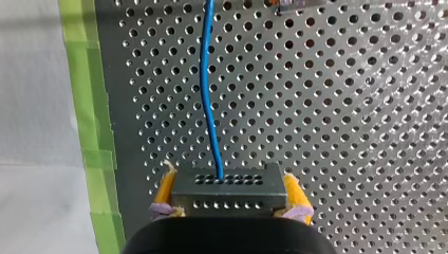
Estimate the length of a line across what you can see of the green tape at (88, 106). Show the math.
Real span ≈ 4.0 cm
Opposite edges: (78, 128), (109, 124)
Span in pixels = √((109 - 78)² + (128 - 124)²) = 31 px
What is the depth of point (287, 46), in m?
0.326
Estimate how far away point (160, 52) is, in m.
0.340
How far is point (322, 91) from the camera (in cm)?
33.4
